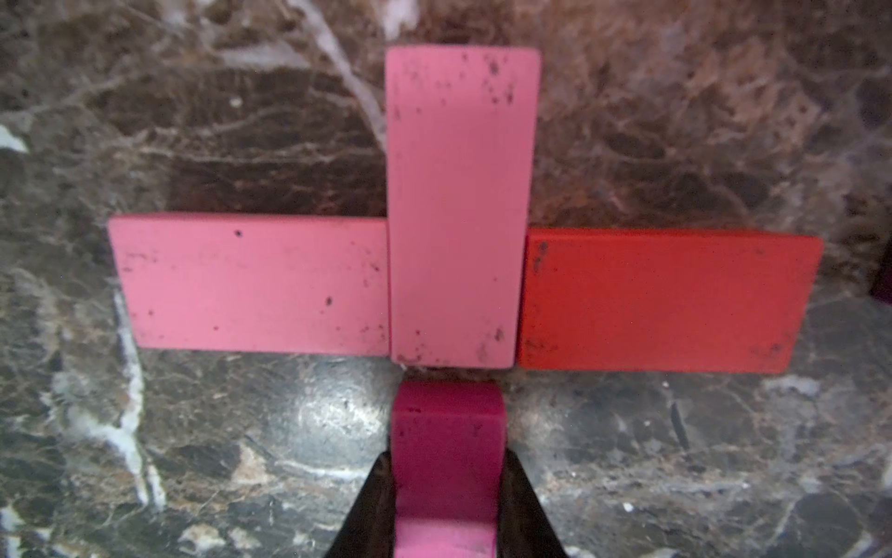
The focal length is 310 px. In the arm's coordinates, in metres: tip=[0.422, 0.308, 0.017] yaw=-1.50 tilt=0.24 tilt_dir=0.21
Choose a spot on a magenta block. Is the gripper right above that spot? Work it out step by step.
Magenta block: pixel (447, 421)
Where the gripper would land: (444, 465)
Gap right in the image: about 0.001 m
Gap up in the image: about 0.023 m
Image right, in the arm's axes = (cos(yaw), sin(yaw)) = (cos(-1.50), sin(-1.50)) = (0.071, -0.997)
Image up, in the arm's axes = (-sin(yaw), cos(yaw)) = (0.997, 0.071)
Move = gap right * image right + gap up * image up = 0.001 * (0.071, -0.997) + 0.023 * (0.997, 0.071) = (0.023, 0.001) m
Target = tip + move = (0.422, 0.308) + (0.023, 0.001) = (0.445, 0.309) m
Distance to move = sqrt(0.023^2 + 0.001^2) = 0.023 m
Lined up (within 0.02 m)? 0.023 >= 0.02, so no
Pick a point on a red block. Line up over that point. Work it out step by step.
Red block: pixel (666, 302)
Where the gripper would land: (444, 465)
Gap right in the image: about 0.048 m
Gap up in the image: about 0.053 m
Image right, in the arm's axes = (cos(yaw), sin(yaw)) = (cos(-1.50), sin(-1.50)) = (0.071, -0.997)
Image up, in the arm's axes = (-sin(yaw), cos(yaw)) = (0.997, 0.071)
Move = gap right * image right + gap up * image up = 0.048 * (0.071, -0.997) + 0.053 * (0.997, 0.071) = (0.056, -0.044) m
Target = tip + move = (0.422, 0.308) + (0.056, -0.044) = (0.478, 0.264) m
Distance to move = sqrt(0.056^2 + (-0.044)^2) = 0.071 m
Already lined up (within 0.02 m)? 0.071 >= 0.02, so no
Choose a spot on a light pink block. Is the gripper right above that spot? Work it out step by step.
Light pink block: pixel (461, 202)
Where the gripper would land: (444, 465)
Gap right in the image: about 0.003 m
Gap up in the image: about 0.072 m
Image right, in the arm's axes = (cos(yaw), sin(yaw)) = (cos(-1.50), sin(-1.50)) = (0.071, -0.997)
Image up, in the arm's axes = (-sin(yaw), cos(yaw)) = (0.997, 0.071)
Move = gap right * image right + gap up * image up = 0.003 * (0.071, -0.997) + 0.072 * (0.997, 0.071) = (0.072, 0.002) m
Target = tip + move = (0.422, 0.308) + (0.072, 0.002) = (0.494, 0.310) m
Distance to move = sqrt(0.072^2 + 0.002^2) = 0.072 m
Lined up (within 0.02 m)? 0.072 >= 0.02, so no
